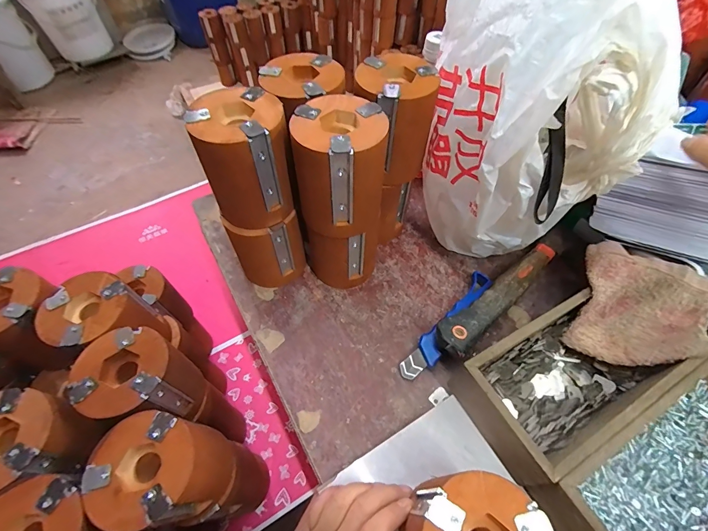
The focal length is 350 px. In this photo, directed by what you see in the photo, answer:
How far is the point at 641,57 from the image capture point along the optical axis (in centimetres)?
21.8

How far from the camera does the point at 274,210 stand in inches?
13.13

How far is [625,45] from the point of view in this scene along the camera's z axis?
22.2 cm

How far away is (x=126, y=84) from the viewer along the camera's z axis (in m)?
2.107

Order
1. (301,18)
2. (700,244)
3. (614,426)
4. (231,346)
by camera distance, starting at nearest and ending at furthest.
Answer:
(614,426) < (700,244) < (231,346) < (301,18)

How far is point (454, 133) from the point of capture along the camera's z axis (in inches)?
12.76

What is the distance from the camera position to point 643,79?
0.227 meters

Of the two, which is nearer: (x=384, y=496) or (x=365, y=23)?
(x=384, y=496)

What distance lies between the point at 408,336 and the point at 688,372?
0.794 feet

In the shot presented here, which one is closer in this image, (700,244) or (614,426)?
(614,426)

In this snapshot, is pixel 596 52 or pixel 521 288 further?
pixel 521 288

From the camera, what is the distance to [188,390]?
344 mm

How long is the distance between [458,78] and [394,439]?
0.331 metres

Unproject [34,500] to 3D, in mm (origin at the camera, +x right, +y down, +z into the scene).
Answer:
(-227, 167, 247)

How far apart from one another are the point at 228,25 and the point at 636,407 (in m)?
1.929

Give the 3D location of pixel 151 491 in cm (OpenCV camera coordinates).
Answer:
(-14.6, 16.3, 25.0)

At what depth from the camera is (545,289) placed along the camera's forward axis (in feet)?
1.393

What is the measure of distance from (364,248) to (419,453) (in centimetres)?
20.3

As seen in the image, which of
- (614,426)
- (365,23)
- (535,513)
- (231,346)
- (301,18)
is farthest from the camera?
(301,18)

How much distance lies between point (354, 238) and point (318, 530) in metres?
0.251

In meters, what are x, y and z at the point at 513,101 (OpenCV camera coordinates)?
(0.117, -0.120, 0.255)

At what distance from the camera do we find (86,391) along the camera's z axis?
0.291 meters

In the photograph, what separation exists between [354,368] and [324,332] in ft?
0.169
